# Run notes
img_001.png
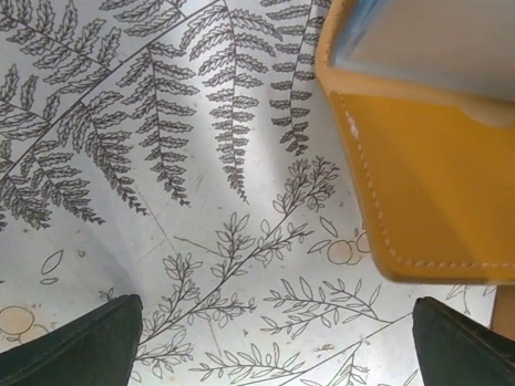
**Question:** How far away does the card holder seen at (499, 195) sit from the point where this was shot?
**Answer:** About 12.1 centimetres.

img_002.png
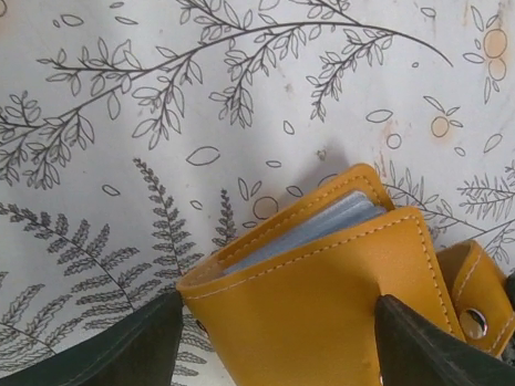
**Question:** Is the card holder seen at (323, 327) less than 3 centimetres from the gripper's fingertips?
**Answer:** Yes.

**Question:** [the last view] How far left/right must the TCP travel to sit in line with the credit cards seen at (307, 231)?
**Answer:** 0.9 centimetres right.

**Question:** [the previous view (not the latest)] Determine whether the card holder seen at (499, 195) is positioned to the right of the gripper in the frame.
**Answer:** Yes.

